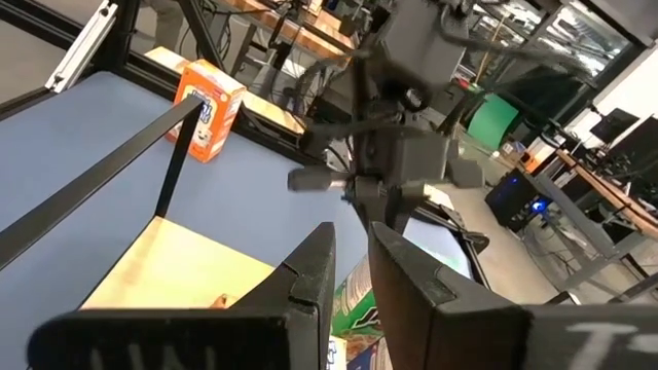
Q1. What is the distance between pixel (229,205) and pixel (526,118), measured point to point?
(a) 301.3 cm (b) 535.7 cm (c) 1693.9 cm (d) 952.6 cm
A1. b

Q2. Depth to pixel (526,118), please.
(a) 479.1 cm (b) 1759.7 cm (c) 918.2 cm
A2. a

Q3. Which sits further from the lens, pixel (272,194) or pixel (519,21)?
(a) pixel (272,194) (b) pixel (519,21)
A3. b

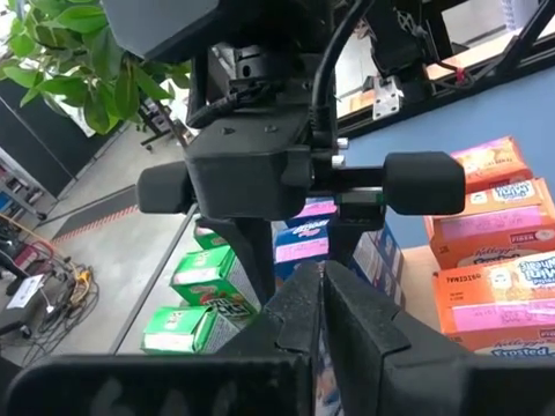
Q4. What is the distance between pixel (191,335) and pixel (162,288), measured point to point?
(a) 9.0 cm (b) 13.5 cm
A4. a

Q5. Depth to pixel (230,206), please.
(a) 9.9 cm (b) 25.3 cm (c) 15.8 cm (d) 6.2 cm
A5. c

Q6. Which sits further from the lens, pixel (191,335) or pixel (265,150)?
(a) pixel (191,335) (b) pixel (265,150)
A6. a

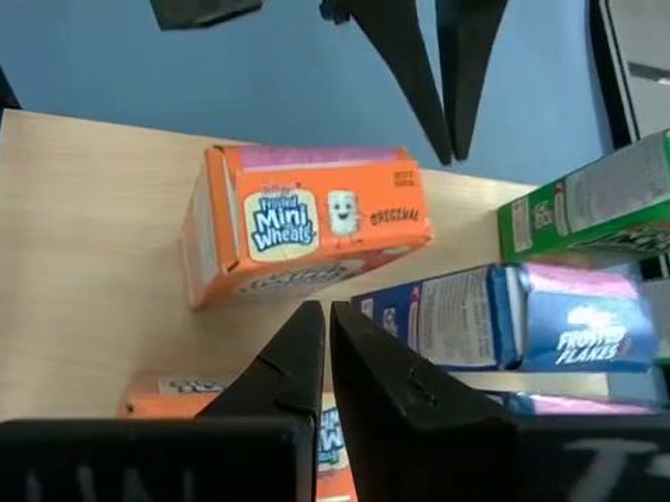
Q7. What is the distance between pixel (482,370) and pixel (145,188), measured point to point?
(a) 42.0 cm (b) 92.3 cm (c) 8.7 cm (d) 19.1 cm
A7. d

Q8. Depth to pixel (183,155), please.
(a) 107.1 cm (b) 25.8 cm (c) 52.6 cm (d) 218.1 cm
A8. b

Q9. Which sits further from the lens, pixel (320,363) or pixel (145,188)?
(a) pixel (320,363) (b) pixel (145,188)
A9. b

